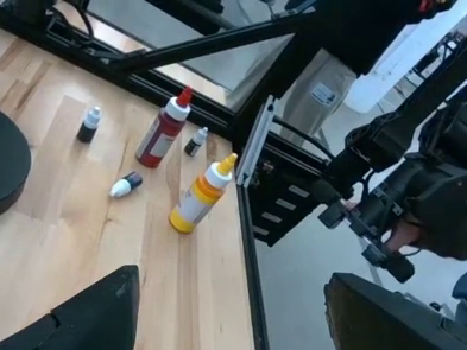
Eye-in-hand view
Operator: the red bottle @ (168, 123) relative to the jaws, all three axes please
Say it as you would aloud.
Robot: Five centimetres left; zero centimetres up; thirty-eight centimetres forward.
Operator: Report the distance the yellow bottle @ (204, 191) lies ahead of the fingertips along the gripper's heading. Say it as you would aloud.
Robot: Thirty-one centimetres.
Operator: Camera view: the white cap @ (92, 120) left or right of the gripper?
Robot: Left.
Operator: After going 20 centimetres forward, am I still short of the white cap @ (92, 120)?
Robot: Yep.
